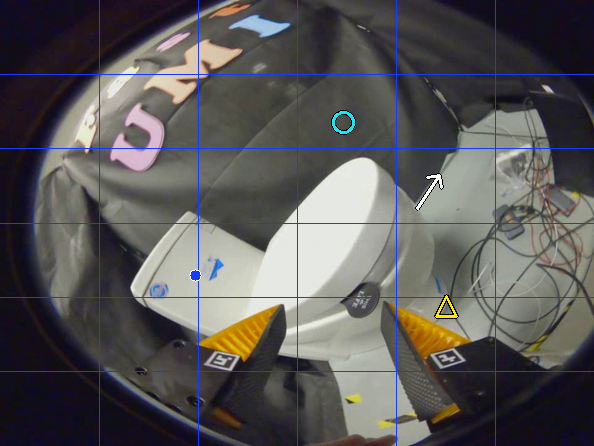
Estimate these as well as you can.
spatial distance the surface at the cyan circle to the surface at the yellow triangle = 81.2 cm.
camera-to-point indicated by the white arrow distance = 71.8 cm.
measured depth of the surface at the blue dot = 45.0 cm.
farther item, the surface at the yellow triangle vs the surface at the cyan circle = The surface at the cyan circle.
